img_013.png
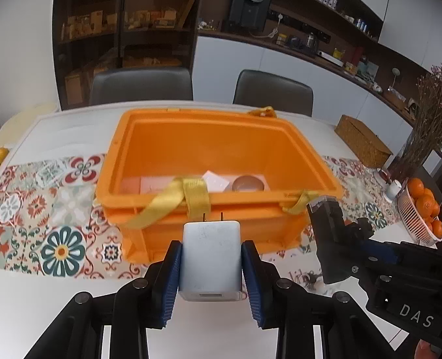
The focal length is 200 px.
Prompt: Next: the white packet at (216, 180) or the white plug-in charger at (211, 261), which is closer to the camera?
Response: The white plug-in charger.

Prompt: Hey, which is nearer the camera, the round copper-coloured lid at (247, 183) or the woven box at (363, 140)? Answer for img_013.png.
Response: The round copper-coloured lid.

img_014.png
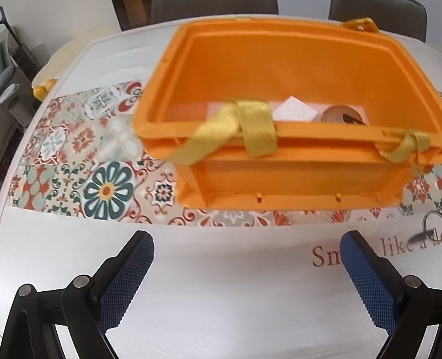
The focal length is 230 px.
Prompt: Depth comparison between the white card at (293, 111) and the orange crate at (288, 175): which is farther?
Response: The white card.

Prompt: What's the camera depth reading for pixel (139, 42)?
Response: 53.5 centimeters.

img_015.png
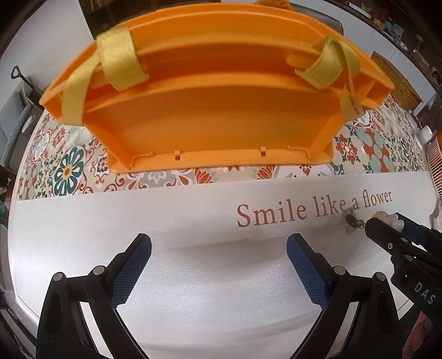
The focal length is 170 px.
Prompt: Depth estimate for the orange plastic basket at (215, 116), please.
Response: 13.4 centimeters.

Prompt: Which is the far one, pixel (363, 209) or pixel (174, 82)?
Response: Pixel (363, 209).

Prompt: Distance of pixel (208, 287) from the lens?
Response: 15.3 centimeters.

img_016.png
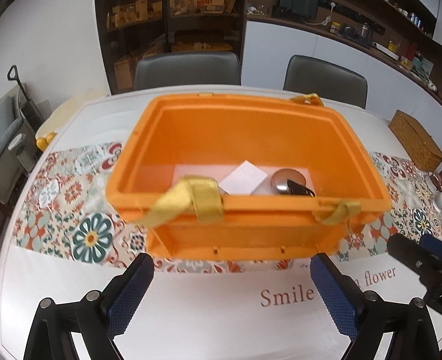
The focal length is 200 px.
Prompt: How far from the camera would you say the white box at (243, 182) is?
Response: 31.5 centimeters.

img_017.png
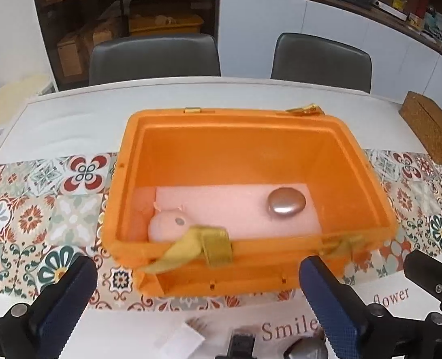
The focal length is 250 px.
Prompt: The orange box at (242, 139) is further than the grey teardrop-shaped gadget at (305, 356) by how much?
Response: 10.6 centimeters.

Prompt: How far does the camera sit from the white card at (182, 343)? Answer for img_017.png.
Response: 23.8 centimeters.

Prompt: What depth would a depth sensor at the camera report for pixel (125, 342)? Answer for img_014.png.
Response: 21.4 centimeters.

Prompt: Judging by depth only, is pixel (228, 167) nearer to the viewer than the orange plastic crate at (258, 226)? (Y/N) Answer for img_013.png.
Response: N.

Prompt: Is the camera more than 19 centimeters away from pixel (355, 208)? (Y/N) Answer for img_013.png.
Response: Y.

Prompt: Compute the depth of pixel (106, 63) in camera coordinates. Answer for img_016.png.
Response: 93.5 centimeters.

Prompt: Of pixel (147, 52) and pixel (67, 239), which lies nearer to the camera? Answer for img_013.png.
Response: Pixel (67, 239).

